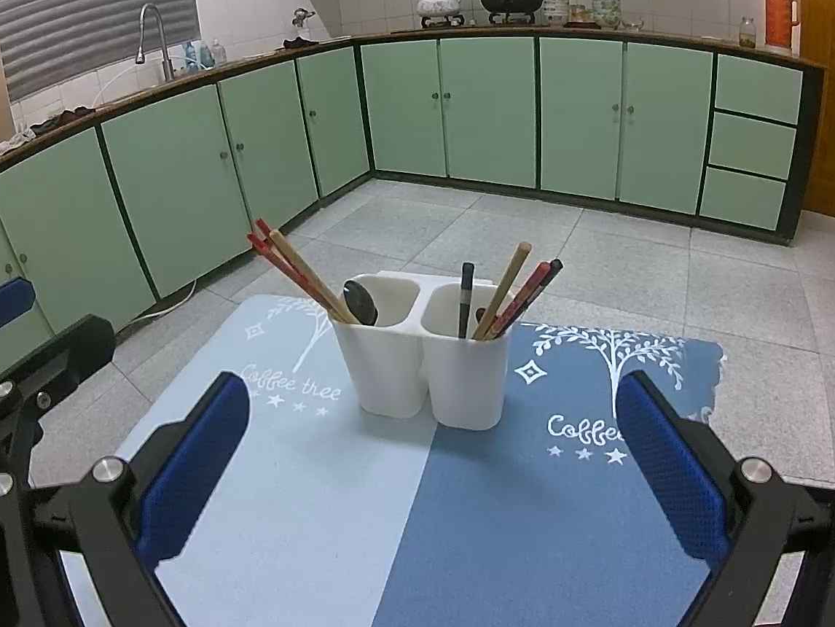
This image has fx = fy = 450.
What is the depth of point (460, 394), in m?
0.364
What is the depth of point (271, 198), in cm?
179.0
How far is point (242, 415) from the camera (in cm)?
10.5
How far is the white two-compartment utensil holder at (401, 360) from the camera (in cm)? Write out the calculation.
Physical size ~ 14.2 cm
Opposite edges: (337, 339), (507, 358)
Apparent size = sqrt((507 - 337)**2 + (358 - 339)**2) = 171 px
Depth = focal length * physical size / apparent size = 450 * 14.2 / 171 = 37.4 cm
